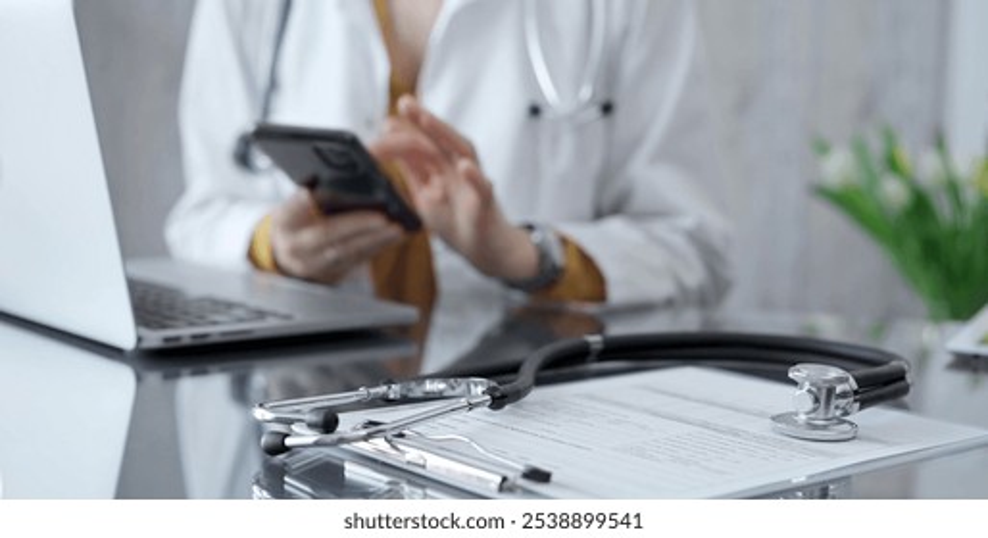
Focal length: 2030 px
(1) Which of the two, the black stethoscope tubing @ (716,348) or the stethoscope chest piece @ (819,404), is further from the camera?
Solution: the black stethoscope tubing
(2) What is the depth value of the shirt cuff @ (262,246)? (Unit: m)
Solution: 1.797 meters
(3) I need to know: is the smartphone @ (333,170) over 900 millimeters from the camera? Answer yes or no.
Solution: yes
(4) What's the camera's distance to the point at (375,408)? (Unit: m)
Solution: 1.119 meters
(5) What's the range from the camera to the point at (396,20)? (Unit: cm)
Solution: 204.4 centimeters
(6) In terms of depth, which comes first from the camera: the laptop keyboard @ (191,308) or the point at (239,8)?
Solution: the laptop keyboard @ (191,308)
